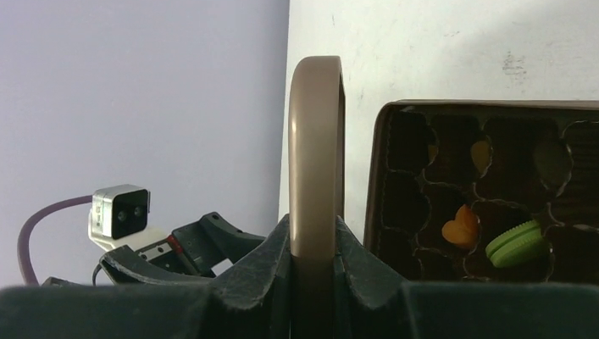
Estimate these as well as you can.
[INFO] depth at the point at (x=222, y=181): 723 mm
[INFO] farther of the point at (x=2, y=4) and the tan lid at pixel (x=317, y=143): the point at (x=2, y=4)
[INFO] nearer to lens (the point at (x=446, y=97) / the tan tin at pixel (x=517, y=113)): the tan tin at pixel (x=517, y=113)
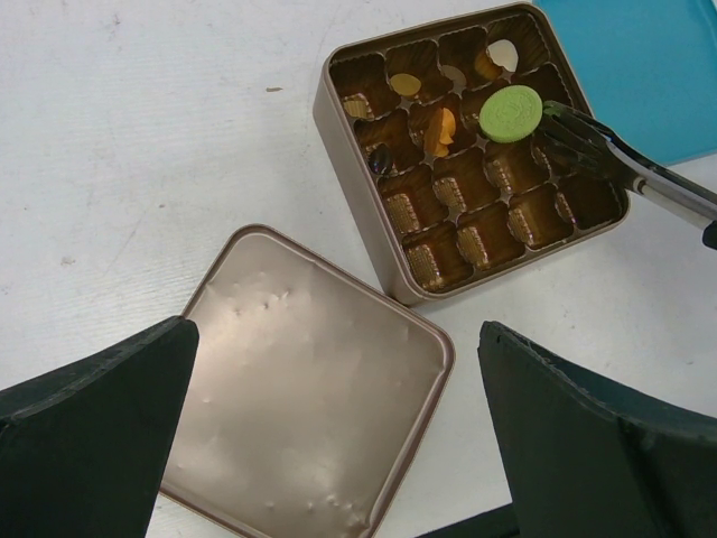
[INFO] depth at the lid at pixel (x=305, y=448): 332 mm
